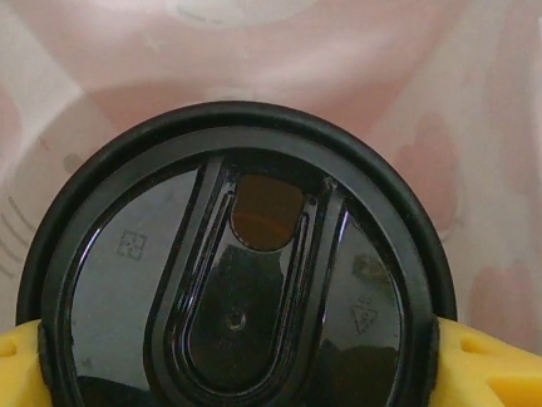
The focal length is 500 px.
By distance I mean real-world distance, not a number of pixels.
the spot at pixel [464, 367] to the spot at pixel [78, 393] dist:
6.2 centimeters
depth of the spot at pixel [358, 268]:
9.2 centimeters
the spot at pixel [228, 241] camera range:
9.1 centimeters
distance from the spot at pixel [228, 241] to the spot at pixel [358, 268]:
2.4 centimeters
viewer distance to the spot at pixel [78, 393]:
8.2 centimeters
the spot at pixel [297, 130] z-depth:
9.2 centimeters
depth reading for the spot at pixel [252, 147]:
8.9 centimeters
